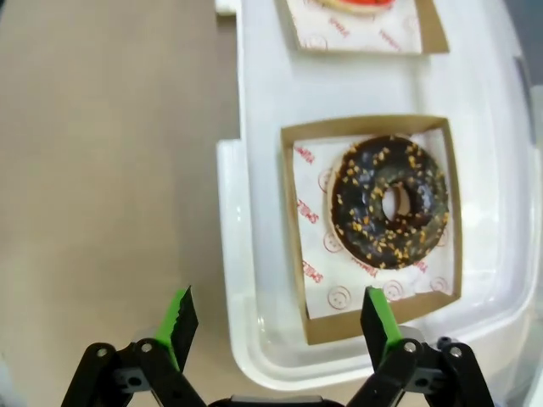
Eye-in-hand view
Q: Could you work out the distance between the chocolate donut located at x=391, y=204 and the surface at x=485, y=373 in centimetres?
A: Somewhere around 26.9cm.
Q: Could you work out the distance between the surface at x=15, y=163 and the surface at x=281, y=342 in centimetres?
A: Somewhere around 26.0cm.
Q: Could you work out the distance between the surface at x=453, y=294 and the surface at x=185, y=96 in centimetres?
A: Somewhere around 25.5cm.
